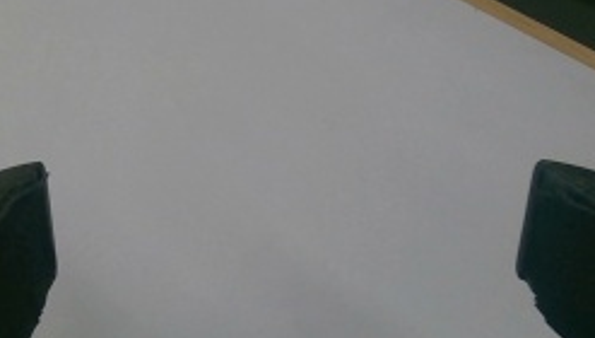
**Distance of the spot at (268, 232) from the lens?
[1] 108mm
[2] 345mm
[3] 616mm
[4] 193mm**
4

**What's the range from the camera to the spot at (338, 109)?
[1] 133mm
[2] 262mm**
2

**Could you estimate how far the spot at (480, 148) is from the camera?
[1] 279mm
[2] 184mm**
1

**Is the spot at (432, 15) more remote from the camera than the spot at (408, 117)?
[1] No
[2] Yes**
2

**What is the depth value of the spot at (336, 312)?
[1] 83mm
[2] 390mm
[3] 180mm**
3

**What's the depth to the spot at (220, 245)?
[1] 92mm
[2] 362mm
[3] 182mm**
3

